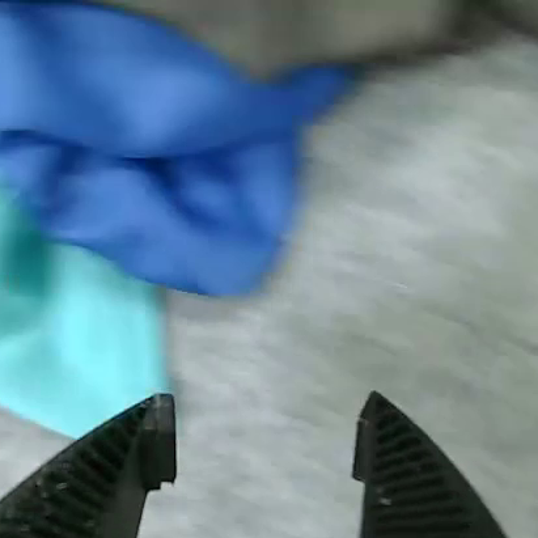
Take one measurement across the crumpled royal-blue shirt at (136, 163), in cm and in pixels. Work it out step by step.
Physical size ≈ 6.9 cm
Opposite edges: (112, 260), (170, 28)
Size in the image = √((170 - 112)² + (260 - 28)²) = 239 px
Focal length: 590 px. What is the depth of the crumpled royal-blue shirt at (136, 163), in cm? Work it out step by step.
Depth = focal length · physical size / size in the image = 590 · 6.9 / 239 = 17.0 cm
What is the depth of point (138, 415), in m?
0.120
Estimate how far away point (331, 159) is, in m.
0.211
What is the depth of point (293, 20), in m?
0.163
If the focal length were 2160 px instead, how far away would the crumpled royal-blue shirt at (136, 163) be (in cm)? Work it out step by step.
Depth = focal length · physical size / size in the image = 2160 · 6.9 / 239 = 62.4 cm
